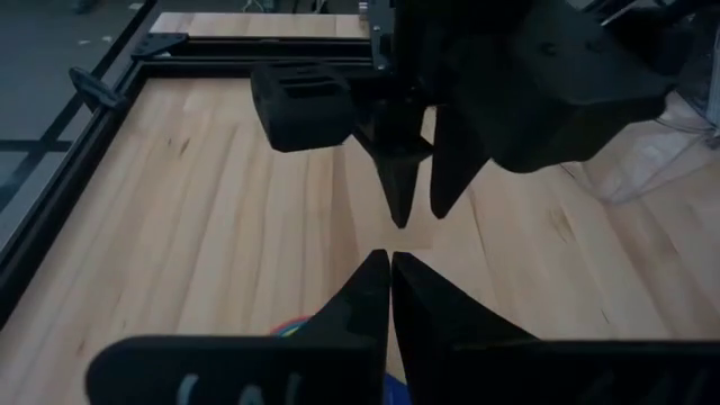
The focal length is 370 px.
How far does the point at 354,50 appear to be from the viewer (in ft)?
1.688

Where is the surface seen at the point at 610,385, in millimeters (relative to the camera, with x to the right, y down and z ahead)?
(25, 18, 36)

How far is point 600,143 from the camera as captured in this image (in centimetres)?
12.4

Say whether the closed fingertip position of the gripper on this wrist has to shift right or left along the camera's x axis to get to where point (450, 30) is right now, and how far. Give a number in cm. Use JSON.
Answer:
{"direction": "right", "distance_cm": 2.4}

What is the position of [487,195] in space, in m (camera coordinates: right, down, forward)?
(0.129, -0.011, 0.375)

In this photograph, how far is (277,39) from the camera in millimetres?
521

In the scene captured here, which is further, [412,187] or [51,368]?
[51,368]

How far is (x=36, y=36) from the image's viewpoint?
220.0cm

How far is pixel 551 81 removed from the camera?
0.110 m

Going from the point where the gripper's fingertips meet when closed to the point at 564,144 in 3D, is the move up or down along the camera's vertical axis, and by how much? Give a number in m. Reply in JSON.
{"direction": "up", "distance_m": 0.039}

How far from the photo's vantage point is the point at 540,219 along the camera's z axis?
35.8 cm

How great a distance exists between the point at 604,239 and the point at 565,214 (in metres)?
0.041

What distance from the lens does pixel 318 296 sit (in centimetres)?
30.1

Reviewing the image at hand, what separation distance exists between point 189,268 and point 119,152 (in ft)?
0.597

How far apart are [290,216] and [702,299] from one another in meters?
0.370

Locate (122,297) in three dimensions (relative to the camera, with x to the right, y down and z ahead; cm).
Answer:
(-19.6, 7.5, 29.4)

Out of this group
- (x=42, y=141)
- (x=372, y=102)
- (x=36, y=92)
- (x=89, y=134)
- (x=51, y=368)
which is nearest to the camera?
(x=372, y=102)

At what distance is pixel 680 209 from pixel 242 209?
1.461 feet

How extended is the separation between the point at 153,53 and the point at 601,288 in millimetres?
584

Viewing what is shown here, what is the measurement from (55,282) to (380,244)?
27.5cm

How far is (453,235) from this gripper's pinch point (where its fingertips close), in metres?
0.246

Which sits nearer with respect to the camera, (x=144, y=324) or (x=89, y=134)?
(x=144, y=324)

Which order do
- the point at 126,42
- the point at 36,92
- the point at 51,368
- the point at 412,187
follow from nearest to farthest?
the point at 412,187 < the point at 51,368 < the point at 36,92 < the point at 126,42

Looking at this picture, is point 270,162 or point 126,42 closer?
point 270,162

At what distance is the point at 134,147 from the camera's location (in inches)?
15.75

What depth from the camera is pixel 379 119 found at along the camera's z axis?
16.3cm

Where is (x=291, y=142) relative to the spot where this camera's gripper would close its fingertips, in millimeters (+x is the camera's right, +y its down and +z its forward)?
(-36, -42, 24)
